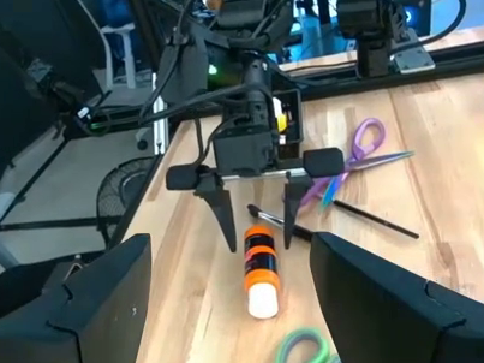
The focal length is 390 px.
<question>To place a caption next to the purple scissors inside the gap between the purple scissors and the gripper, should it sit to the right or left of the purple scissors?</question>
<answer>Left</answer>
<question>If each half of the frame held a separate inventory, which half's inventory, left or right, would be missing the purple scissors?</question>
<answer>Left</answer>
